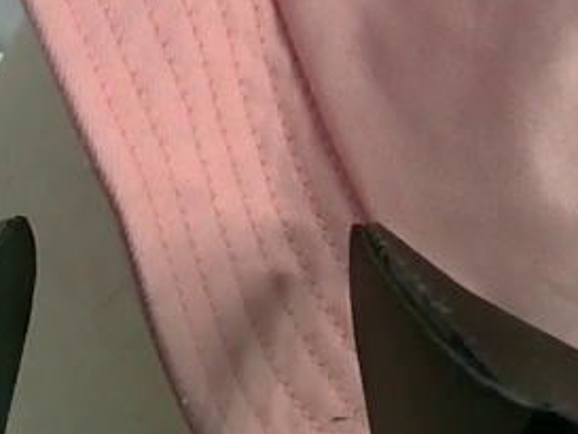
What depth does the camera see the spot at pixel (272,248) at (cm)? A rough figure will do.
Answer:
The distance from the camera to the spot at pixel (272,248) comes out to 17 cm.
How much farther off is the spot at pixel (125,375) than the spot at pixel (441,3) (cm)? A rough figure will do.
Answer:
The spot at pixel (125,375) is farther from the camera than the spot at pixel (441,3) by 3 cm.
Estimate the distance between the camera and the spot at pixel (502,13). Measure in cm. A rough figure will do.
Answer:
Measured from the camera, the spot at pixel (502,13) is 17 cm away.
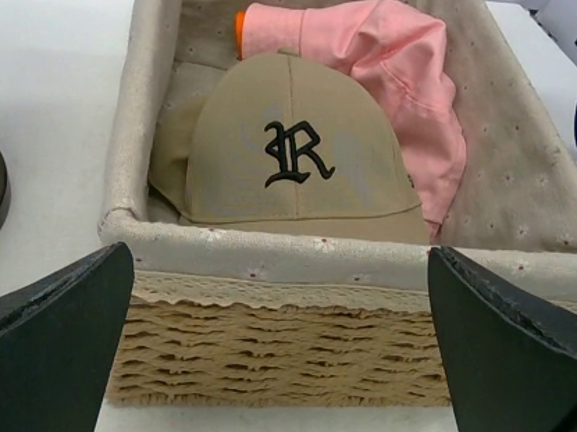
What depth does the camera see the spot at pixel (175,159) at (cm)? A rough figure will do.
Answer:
The distance from the camera to the spot at pixel (175,159) comes out to 40 cm.
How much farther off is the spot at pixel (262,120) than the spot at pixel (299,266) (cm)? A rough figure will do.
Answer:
The spot at pixel (262,120) is farther from the camera than the spot at pixel (299,266) by 12 cm.
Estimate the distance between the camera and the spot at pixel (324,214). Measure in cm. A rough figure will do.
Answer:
Measured from the camera, the spot at pixel (324,214) is 34 cm away.
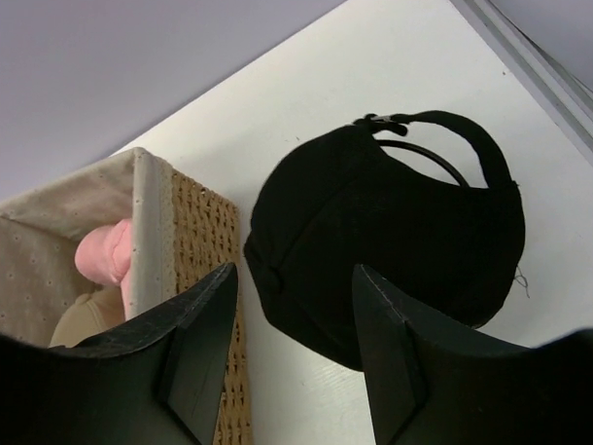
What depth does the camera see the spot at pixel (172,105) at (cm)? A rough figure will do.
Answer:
The distance from the camera to the spot at pixel (172,105) comes out to 62 cm.
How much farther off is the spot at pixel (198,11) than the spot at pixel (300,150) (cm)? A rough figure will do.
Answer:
The spot at pixel (198,11) is farther from the camera than the spot at pixel (300,150) by 27 cm.
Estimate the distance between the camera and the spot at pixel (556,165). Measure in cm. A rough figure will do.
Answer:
Measured from the camera, the spot at pixel (556,165) is 39 cm away.
